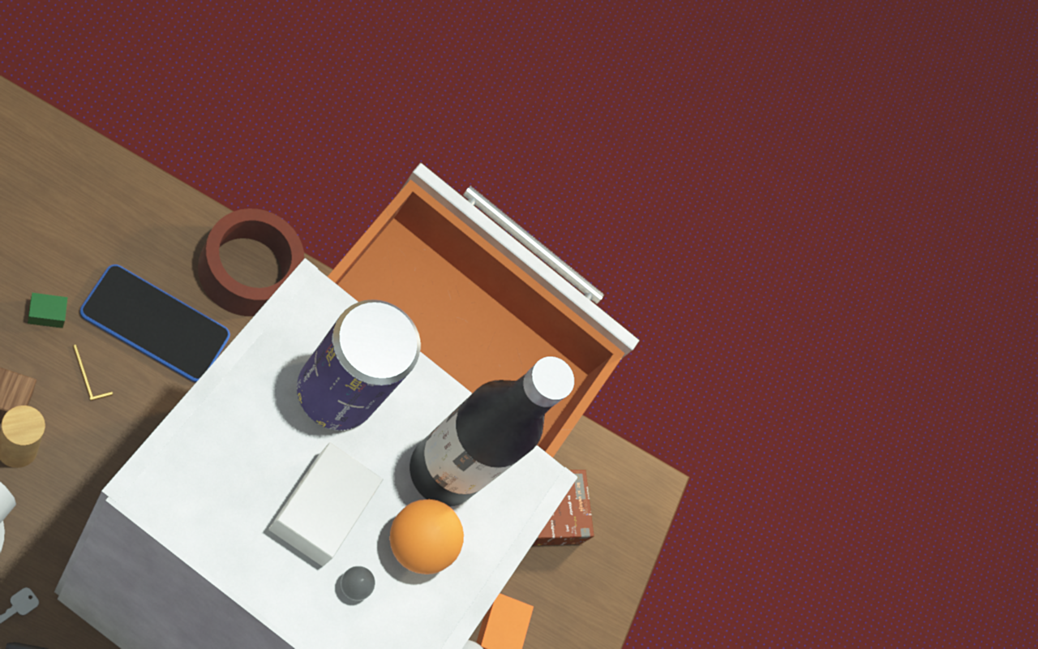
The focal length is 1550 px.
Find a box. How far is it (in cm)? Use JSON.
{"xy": [326, 505], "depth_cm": 115.9}
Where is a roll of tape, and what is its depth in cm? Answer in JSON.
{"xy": [259, 232], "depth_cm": 163.8}
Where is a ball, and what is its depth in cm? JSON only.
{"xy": [358, 582], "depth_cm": 115.3}
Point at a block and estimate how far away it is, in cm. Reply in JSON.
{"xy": [47, 310], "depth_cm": 152.7}
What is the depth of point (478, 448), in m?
1.107
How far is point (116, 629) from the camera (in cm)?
141.5
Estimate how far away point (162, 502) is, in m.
1.147
